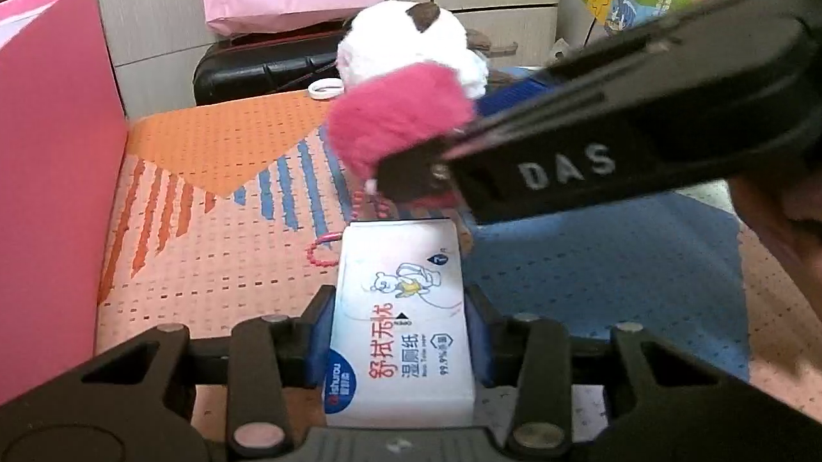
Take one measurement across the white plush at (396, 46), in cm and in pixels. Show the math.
Actual size ~ 7.3 cm
Edges: (341, 42), (477, 52)
Size in pixels = sqrt((477 - 341)**2 + (52 - 42)**2) = 136 px
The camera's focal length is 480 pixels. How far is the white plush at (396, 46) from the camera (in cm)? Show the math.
Depth = focal length * actual size / size in pixels = 480 * 7.3 / 136 = 25.8 cm
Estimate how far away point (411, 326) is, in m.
0.137
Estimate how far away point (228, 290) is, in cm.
17.7
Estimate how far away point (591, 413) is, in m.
0.129
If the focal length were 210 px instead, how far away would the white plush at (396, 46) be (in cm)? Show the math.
Depth = focal length * actual size / size in pixels = 210 * 7.3 / 136 = 11.3 cm
